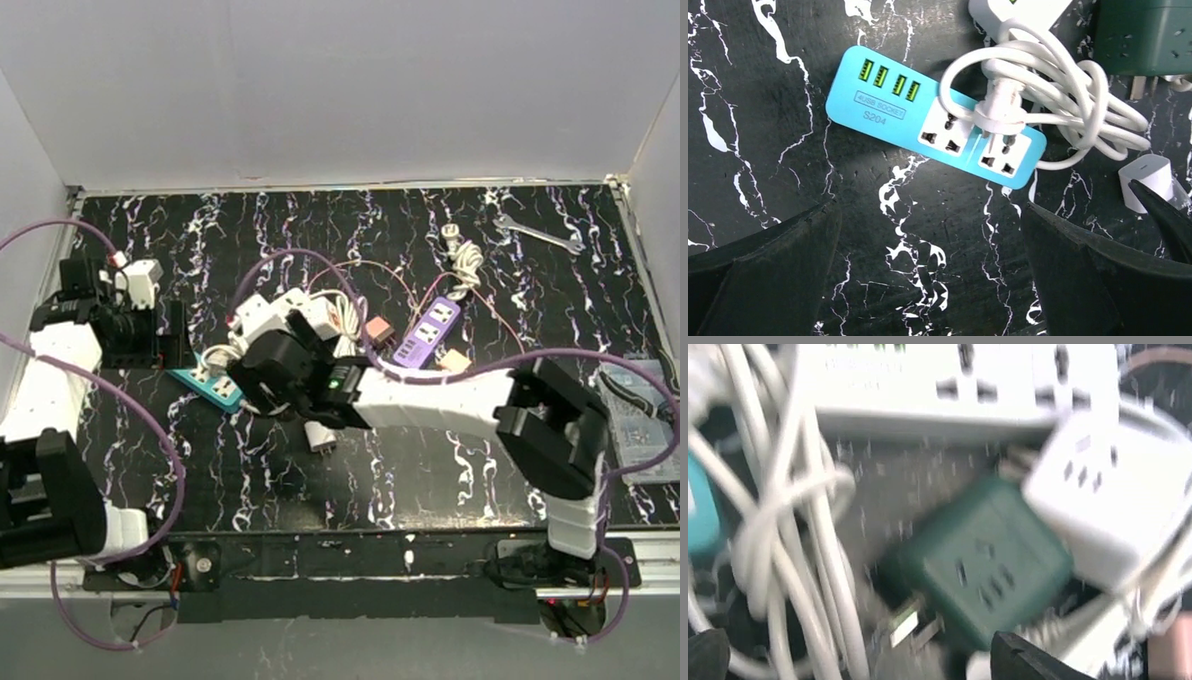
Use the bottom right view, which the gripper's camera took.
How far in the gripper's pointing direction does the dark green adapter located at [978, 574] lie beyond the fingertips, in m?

0.044

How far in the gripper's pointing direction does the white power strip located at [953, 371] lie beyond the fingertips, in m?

0.136

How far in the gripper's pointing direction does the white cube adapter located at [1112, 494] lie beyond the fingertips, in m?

0.077

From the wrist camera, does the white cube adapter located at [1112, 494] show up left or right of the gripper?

right

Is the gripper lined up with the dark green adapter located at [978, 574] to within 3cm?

No.

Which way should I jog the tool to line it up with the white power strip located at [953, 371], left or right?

right

